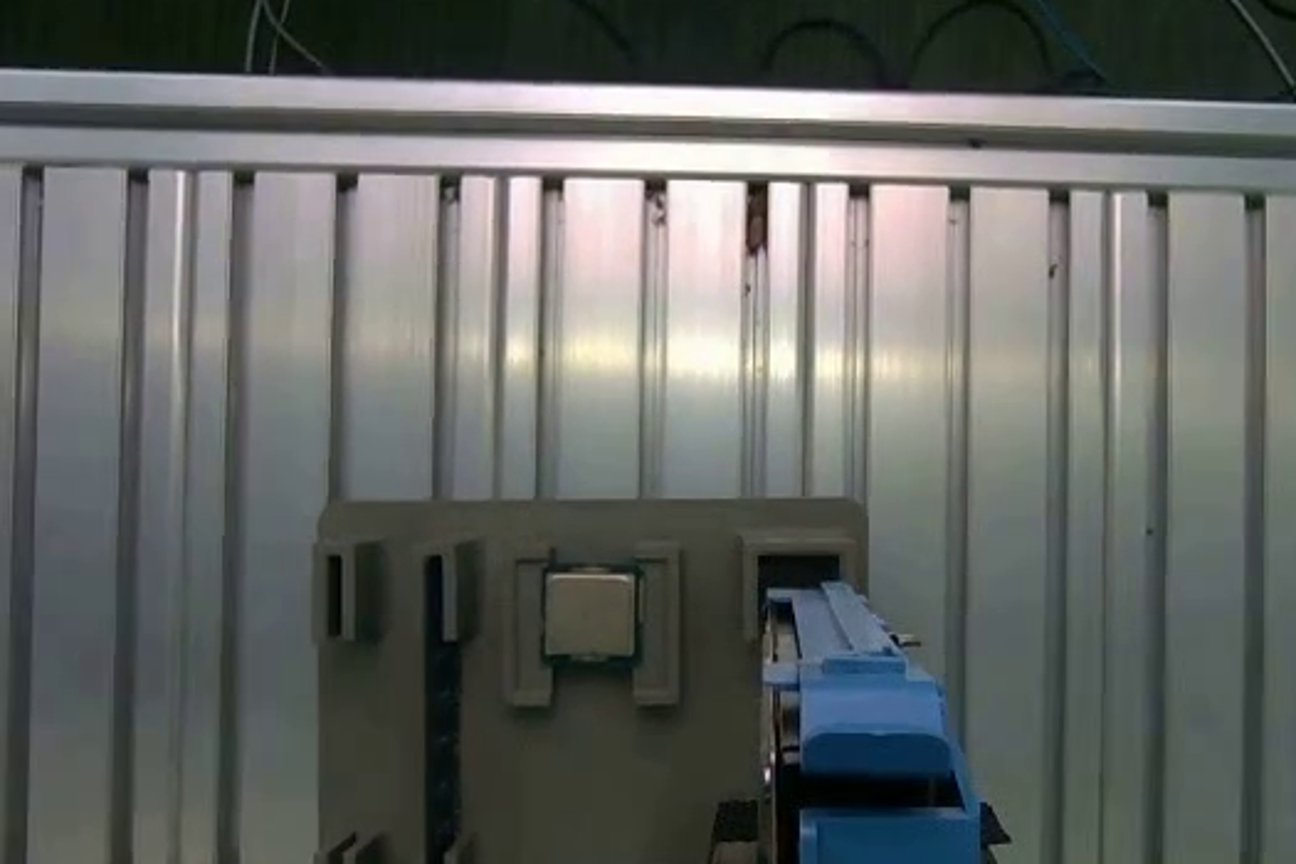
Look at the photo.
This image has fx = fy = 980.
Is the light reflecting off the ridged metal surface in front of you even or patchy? It is patchy, with a bright glare near the upper middle and duller areas elsewhere.
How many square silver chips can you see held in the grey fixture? There is one square silver chip in the fixture.
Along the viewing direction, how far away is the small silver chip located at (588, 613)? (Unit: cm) 35.8 centimeters
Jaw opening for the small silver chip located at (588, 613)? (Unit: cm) 3.3 centimeters
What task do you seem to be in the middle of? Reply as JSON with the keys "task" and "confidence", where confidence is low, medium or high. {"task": "handling or sorting computer parts in a grey holder", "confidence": "medium"}
